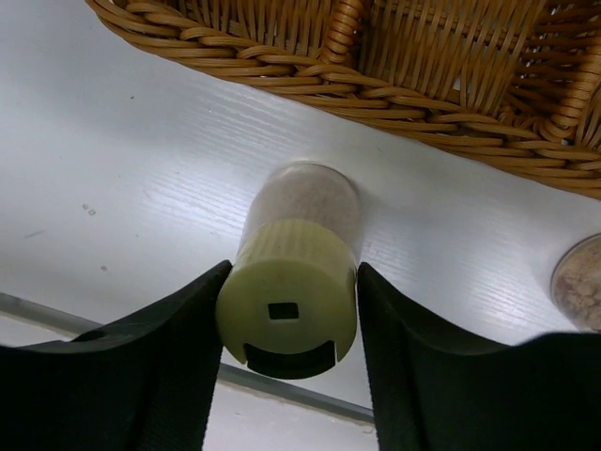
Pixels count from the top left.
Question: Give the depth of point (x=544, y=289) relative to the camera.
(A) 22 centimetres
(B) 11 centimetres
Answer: (A) 22 centimetres

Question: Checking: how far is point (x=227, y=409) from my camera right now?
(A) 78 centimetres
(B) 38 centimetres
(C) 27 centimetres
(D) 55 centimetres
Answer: (C) 27 centimetres

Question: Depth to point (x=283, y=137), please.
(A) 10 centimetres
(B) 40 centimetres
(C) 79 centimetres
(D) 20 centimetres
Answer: (D) 20 centimetres

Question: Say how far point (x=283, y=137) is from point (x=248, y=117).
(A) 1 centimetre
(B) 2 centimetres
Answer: (B) 2 centimetres

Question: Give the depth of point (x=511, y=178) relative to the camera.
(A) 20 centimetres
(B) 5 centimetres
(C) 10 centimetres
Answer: (A) 20 centimetres

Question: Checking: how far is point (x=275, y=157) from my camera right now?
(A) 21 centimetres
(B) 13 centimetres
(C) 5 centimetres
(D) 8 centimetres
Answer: (A) 21 centimetres

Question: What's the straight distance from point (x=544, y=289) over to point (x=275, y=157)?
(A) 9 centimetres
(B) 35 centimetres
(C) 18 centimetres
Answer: (C) 18 centimetres

